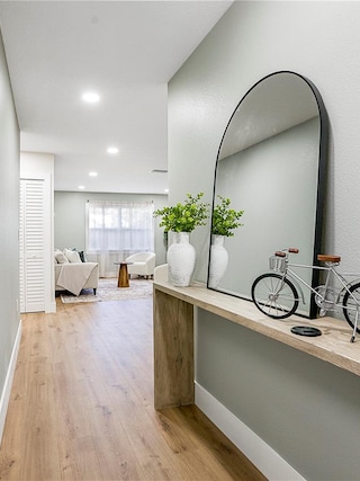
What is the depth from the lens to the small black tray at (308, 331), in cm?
106.5
